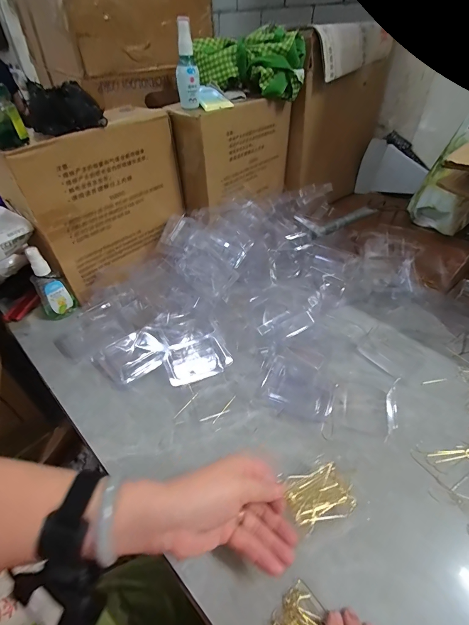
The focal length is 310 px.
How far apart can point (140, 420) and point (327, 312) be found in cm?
34.5

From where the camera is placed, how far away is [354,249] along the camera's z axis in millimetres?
675

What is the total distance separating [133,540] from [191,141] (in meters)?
0.586

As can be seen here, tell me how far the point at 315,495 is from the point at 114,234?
519 mm

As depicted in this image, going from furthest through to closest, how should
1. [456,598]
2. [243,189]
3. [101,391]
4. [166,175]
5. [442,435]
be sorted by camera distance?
[243,189]
[166,175]
[101,391]
[442,435]
[456,598]

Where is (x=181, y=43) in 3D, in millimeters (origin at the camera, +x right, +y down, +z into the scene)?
(-87, -440, 509)

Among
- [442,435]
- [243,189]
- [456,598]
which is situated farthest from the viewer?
[243,189]

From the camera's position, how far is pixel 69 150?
456 mm

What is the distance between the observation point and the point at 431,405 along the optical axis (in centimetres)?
41.8

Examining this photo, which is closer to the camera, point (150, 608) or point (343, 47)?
point (150, 608)

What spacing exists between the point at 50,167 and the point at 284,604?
58.6cm

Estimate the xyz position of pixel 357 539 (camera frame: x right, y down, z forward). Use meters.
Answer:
(0.122, 0.225, 0.308)

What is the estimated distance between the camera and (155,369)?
1.528 ft

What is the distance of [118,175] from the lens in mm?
534

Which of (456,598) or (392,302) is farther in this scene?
(392,302)

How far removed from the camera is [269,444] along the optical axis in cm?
38.0

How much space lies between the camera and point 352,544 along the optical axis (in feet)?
1.004

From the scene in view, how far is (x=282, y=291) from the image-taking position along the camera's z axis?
554mm

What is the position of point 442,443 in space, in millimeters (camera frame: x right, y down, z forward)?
(254, 161, 380)

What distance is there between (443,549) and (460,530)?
3.2cm

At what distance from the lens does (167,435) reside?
39.4 centimetres

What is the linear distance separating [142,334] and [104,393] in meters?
0.102
